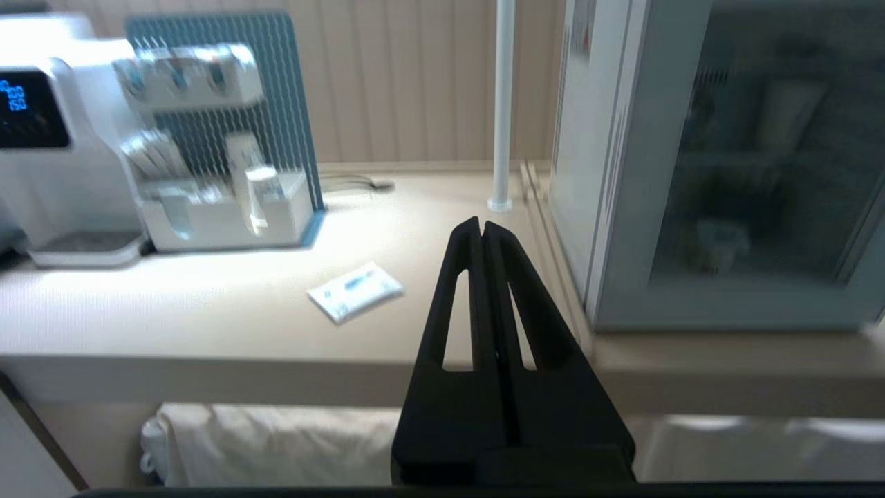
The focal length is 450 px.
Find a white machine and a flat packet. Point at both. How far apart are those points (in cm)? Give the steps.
White machine: at (63, 138), depth ~ 73.7 cm
Flat packet: at (356, 290), depth ~ 72.1 cm
Difference in the image plane ~ 54.5 cm
Depth difference = 73.7 - 72.1 = 1.6 cm
Total distance = sqrt(difference in the image plane**2 + depth difference**2) = sqrt(54.5**2 + 1.6**2) = 54.5 cm
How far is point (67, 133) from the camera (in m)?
0.734
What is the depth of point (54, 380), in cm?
65.6
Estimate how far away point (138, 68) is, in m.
0.745
